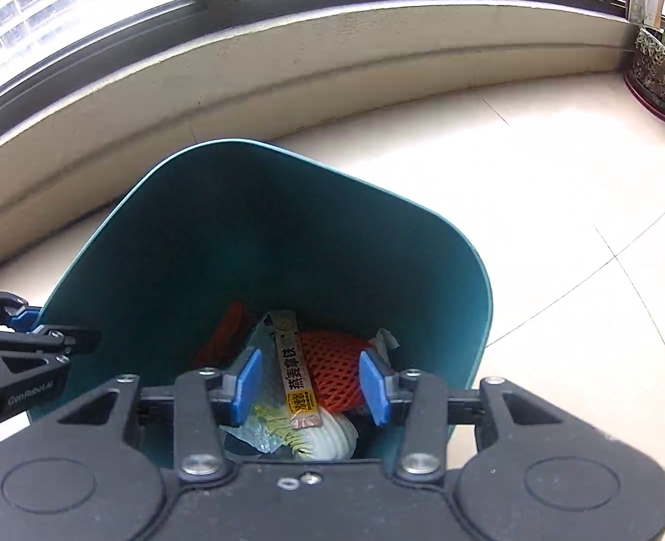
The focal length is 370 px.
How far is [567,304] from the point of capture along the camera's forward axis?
1.597ft

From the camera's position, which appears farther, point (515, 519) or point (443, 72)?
point (443, 72)

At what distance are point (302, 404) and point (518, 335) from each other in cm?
30.9

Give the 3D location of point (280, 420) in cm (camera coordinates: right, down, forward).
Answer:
(-4.9, 14.6, 34.2)

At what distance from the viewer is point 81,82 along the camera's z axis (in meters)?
0.43

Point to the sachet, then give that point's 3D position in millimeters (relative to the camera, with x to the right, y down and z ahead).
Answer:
(296, 369), at (-35, 100, 369)

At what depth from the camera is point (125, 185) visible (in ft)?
1.97

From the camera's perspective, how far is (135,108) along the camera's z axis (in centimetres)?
50.1

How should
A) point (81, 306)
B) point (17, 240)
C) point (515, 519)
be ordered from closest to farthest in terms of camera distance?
point (515, 519)
point (81, 306)
point (17, 240)

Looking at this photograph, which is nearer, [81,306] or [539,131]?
[81,306]

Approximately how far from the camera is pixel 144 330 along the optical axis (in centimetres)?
28.8

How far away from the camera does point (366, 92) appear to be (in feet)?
2.18

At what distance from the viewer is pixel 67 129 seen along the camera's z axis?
1.512 feet

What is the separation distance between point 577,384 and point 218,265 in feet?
1.62

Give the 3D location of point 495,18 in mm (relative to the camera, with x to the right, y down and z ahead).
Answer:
(355, -526, 603)

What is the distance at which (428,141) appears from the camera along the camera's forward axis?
633 millimetres

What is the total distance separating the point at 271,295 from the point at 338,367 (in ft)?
0.34

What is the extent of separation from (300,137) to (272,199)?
0.41m
